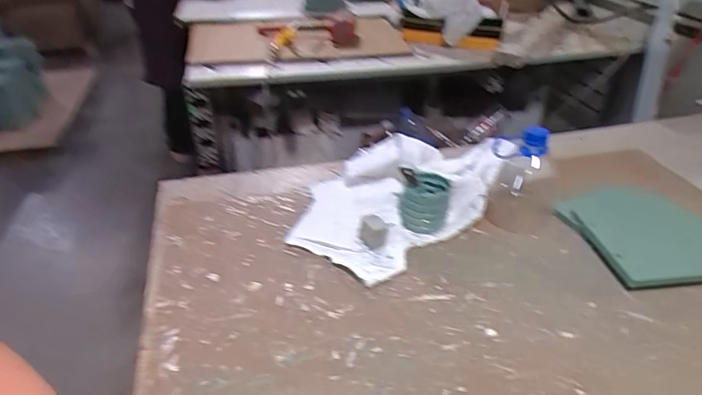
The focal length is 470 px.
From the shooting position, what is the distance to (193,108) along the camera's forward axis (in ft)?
4.43

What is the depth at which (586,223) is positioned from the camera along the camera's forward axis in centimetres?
64.6

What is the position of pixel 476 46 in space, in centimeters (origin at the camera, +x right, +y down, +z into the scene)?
(40.0, -48.0, 149.7)

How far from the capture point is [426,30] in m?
1.50

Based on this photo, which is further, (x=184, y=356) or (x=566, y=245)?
(x=566, y=245)

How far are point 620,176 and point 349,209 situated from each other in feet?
1.55

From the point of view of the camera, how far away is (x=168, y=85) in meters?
2.35

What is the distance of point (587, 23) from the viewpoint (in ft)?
5.02

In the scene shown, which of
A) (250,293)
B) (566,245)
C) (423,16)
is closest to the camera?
(250,293)

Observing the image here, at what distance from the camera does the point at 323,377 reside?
46.7 centimetres

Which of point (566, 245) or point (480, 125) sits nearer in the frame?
point (566, 245)

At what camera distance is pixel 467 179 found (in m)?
0.67

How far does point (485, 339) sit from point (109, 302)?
2.18 meters

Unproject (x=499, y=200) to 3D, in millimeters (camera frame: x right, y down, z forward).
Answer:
(218, 4, 690)

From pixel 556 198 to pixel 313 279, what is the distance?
374 millimetres

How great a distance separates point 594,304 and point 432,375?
0.731ft

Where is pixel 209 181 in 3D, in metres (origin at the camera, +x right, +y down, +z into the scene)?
(-0.236, -0.026, 0.781)

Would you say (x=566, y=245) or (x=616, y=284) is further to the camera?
(x=566, y=245)

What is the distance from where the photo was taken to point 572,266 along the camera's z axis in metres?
0.61

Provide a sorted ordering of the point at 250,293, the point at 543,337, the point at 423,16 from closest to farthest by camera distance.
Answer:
the point at 543,337, the point at 250,293, the point at 423,16

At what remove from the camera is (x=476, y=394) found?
45.4 centimetres

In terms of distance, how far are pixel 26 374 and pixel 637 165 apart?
2.978 ft

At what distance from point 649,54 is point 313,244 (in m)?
1.25
